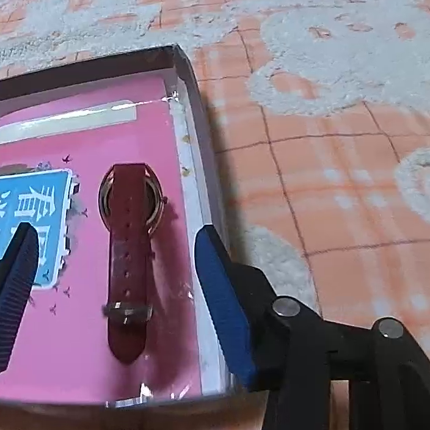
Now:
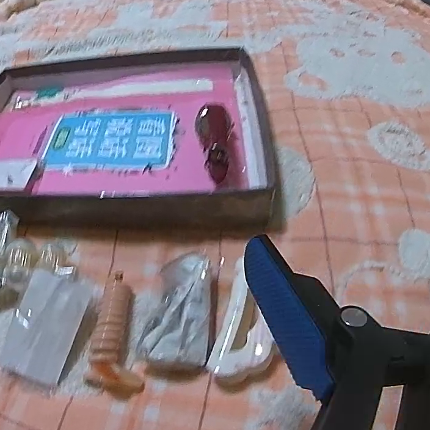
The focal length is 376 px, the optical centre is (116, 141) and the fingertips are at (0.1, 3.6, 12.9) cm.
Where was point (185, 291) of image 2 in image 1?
out of view
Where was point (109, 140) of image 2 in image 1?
out of view
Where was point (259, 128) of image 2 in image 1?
[208, 190]
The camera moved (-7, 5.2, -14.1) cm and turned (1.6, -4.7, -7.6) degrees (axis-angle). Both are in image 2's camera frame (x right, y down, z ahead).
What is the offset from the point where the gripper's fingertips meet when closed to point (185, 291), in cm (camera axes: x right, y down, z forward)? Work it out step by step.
Match in image 1: out of view, so can't triangulate
Depth ≈ 20.6 cm
Right of the camera ≈ 4.1 cm
Down from the camera ≈ 8.8 cm
Offset = (right, down, depth) - fingertips = (4.1, 8.8, 20.6) - (0.1, 3.6, 12.9) = (4.0, 5.2, 7.7) cm
Would closing now pinch that exact spot? no
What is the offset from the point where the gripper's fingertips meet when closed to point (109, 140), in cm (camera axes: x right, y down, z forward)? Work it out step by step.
Match in image 1: out of view, so can't triangulate
Depth ≈ 35.9 cm
Right of the camera = (x - centre x) · depth / focal length = (109 - 116) · 35.9 / 376 = -0.7 cm
Down from the camera = (y - centre y) · depth / focal length = (140 - 141) · 35.9 / 376 = -0.1 cm
Offset = (right, down, depth) - fingertips = (-0.7, -0.1, 35.9) - (0.1, 3.6, 12.9) = (-0.8, -3.7, 23.0) cm
Would closing now pinch that exact spot? no
